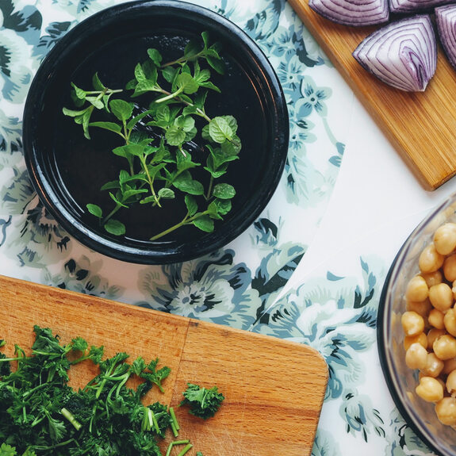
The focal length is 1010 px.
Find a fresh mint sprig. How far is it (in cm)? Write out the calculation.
Pixel: (169, 147)
Endpoints: (156, 50), (170, 231)
Size in the image = √((170 - 156)² + (231 - 50)²) = 182 px
True size ≈ 9.2 cm
Depth = focal length × true size / size in the image = 1010 × 9.2 / 182 = 51.1 cm
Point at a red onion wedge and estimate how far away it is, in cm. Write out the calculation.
Pixel: (401, 53)
Endpoints: (356, 60), (436, 47)
Size in the image = √((436 - 356)² + (60 - 47)²) = 81 px
True size ≈ 4.2 cm
Depth = focal length × true size / size in the image = 1010 × 4.2 / 81 = 52.4 cm
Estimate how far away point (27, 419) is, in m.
0.514
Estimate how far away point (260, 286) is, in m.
0.547
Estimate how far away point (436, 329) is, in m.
0.507
